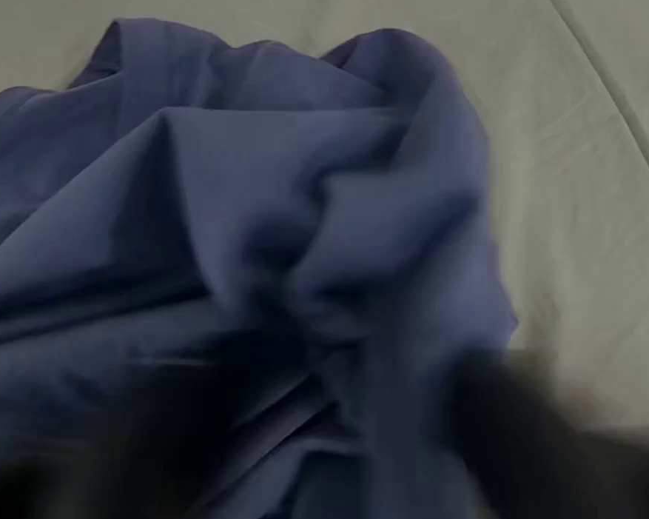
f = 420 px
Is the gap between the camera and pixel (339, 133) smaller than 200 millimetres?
yes
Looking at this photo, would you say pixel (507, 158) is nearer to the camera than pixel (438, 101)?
no
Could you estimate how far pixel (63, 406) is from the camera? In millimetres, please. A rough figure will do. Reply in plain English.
Somewhere near 120 millimetres.
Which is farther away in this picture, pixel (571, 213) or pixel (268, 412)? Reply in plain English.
It would be pixel (571, 213).
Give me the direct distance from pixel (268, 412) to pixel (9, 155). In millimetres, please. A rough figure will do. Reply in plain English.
About 134 millimetres.
